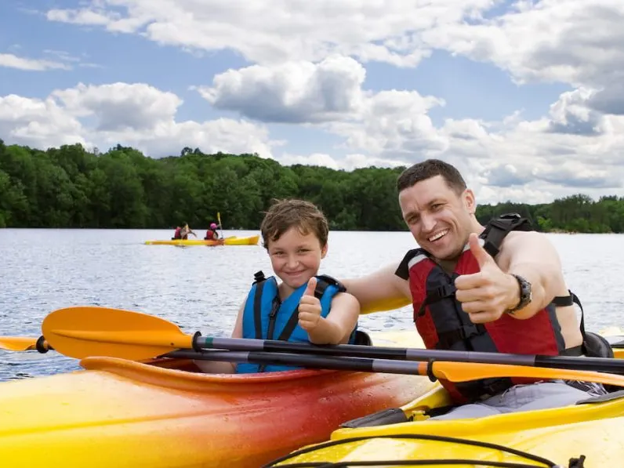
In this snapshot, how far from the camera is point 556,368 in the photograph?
9.90 ft

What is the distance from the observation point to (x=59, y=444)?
2847mm

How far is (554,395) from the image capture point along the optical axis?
3041 millimetres

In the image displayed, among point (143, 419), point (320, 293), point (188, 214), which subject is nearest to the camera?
point (143, 419)

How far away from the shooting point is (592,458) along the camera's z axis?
2.59 m

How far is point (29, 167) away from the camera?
62912 millimetres

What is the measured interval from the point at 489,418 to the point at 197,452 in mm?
1231

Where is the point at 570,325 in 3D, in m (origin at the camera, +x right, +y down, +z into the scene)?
(1.15, 0.41, 3.32)

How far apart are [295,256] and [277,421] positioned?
875 mm

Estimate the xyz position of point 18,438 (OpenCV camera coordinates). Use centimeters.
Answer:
(-111, 77, 281)

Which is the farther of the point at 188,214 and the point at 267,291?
the point at 188,214

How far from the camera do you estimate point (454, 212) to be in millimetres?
3342

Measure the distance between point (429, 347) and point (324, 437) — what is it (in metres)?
0.66

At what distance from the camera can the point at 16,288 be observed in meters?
14.6

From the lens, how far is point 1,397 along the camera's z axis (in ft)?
9.91

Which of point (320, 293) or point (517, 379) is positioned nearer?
point (517, 379)

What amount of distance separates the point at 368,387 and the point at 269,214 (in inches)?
41.5

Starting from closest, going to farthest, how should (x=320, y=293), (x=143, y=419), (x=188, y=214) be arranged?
(x=143, y=419) < (x=320, y=293) < (x=188, y=214)

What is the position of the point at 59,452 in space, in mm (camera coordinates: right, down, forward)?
(-959, 833, 2828)

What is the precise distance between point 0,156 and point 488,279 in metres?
67.5

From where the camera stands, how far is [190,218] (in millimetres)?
73301

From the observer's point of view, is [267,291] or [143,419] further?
[267,291]

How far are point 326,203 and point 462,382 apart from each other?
76236mm
